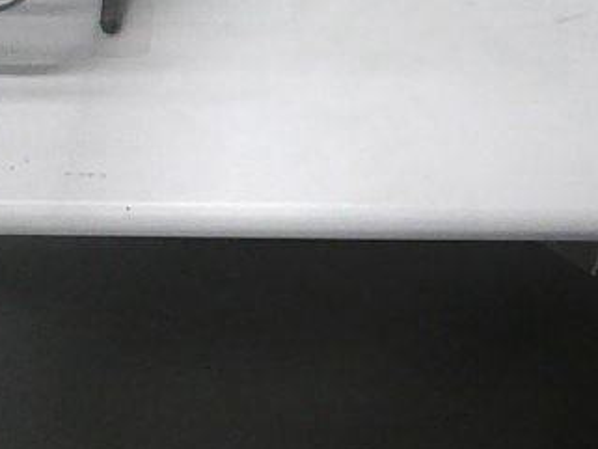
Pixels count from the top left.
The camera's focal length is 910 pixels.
distance camera to the spot at pixel column 153, row 356	120.2 centimeters
distance from the spot at pixel column 565, row 330 to the spot at pixel column 153, row 356	54.0 centimeters
estimated depth of the spot at pixel column 520, row 312	119.9 centimeters
